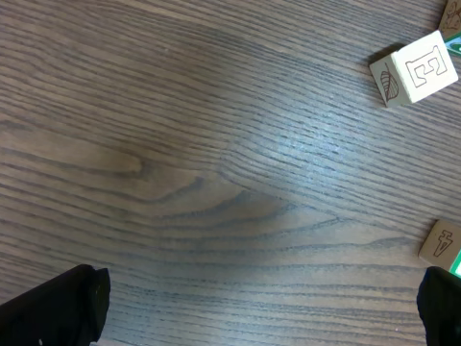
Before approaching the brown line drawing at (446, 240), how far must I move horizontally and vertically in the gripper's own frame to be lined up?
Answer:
right 4.9 inches, down 2.1 inches
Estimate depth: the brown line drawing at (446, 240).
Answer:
7.7 inches
